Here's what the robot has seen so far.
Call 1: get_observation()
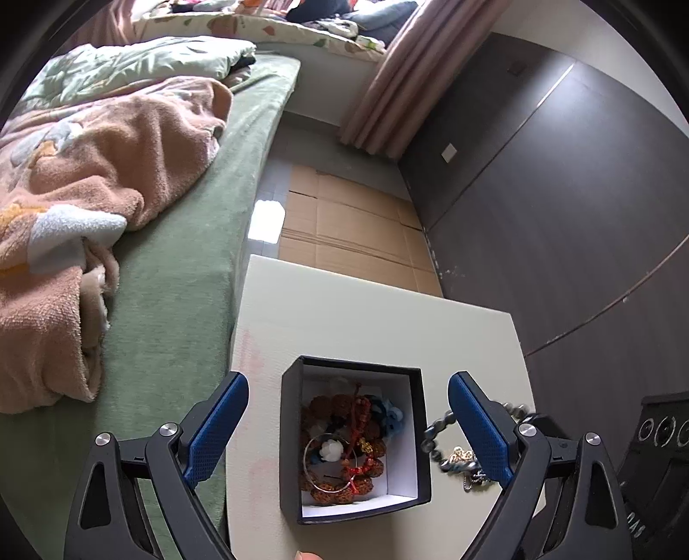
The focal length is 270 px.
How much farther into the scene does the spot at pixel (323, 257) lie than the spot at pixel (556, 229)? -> about 12.0in
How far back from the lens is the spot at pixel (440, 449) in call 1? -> about 9.4in
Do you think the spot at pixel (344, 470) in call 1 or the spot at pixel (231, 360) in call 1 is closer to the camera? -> the spot at pixel (344, 470) in call 1
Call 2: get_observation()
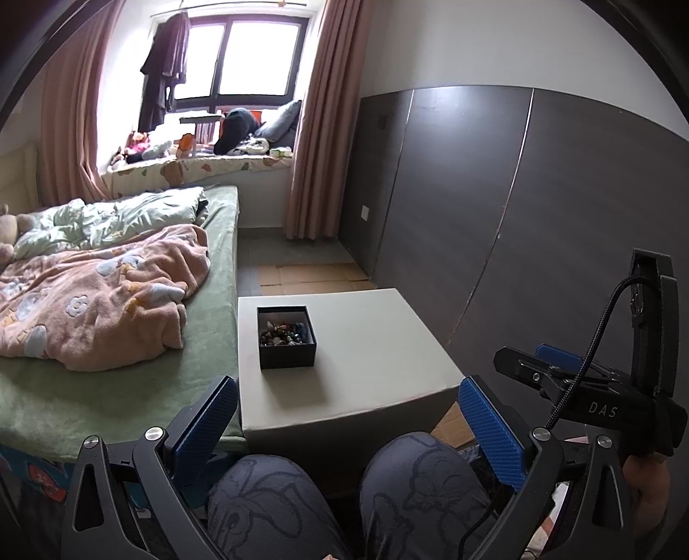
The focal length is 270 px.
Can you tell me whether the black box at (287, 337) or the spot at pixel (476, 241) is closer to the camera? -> the black box at (287, 337)
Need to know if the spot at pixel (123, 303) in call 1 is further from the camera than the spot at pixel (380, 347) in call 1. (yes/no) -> no
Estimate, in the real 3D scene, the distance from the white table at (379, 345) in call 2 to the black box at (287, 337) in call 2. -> about 7.7in
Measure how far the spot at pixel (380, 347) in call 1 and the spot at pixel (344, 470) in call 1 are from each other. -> about 5.3in
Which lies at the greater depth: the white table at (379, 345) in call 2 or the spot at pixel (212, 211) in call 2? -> the spot at pixel (212, 211) in call 2
